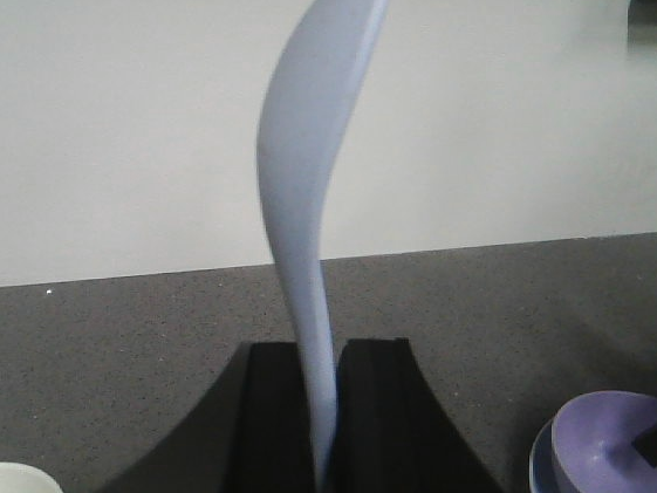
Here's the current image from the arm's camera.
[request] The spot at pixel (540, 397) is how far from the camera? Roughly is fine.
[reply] 532 mm.
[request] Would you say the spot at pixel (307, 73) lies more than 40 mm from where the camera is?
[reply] Yes.
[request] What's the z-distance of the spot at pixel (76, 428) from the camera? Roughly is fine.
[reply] 469 mm.
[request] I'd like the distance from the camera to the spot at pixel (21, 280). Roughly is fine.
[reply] 635 mm.
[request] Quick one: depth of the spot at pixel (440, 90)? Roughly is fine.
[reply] 653 mm.
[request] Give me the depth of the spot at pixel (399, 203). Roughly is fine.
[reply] 714 mm.
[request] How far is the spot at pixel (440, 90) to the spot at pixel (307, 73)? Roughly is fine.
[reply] 605 mm.
